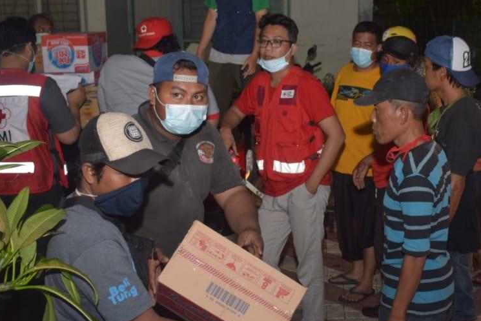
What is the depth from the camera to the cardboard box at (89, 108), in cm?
741.4
